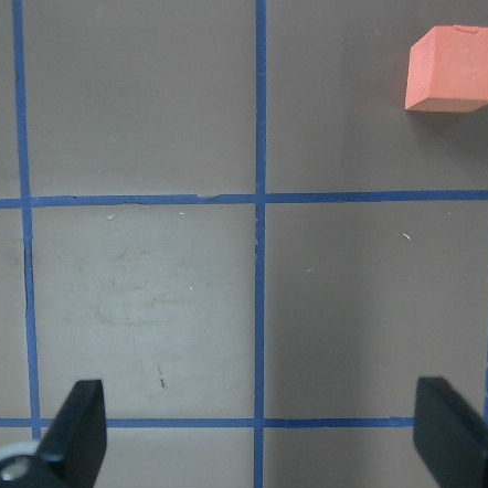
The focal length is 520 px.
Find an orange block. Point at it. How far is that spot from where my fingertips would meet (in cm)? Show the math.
Where the fingertips would meet: pixel (259, 388), depth ≈ 15.9 cm
Orange block: pixel (457, 60), depth ≈ 43.9 cm
Ahead = object depth - fingertip depth = 43.9 - 15.9 = 28.0 cm
Right of the fingertips ≈ 18.9 cm
Down from the fingertips ≈ -21.2 cm
Straight-line distance = sqrt(ahead^2 + right^2 + down^2) = sqrt(28.0^2 + 18.9^2 + (-21.2)^2) = 39.9 cm
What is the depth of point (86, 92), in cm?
51.1
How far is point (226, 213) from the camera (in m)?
0.52
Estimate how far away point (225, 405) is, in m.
0.54
